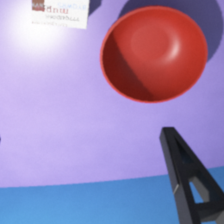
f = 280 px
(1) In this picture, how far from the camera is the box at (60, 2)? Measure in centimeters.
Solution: ~27.1 cm
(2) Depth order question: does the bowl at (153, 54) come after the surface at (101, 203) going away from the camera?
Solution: no
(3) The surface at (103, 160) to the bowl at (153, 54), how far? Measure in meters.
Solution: ~0.219 m
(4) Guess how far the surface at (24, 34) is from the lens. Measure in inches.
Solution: ~13.1 in
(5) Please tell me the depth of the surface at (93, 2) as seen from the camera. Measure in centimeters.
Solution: ~30.9 cm
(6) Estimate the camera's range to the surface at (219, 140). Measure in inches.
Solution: ~17.9 in
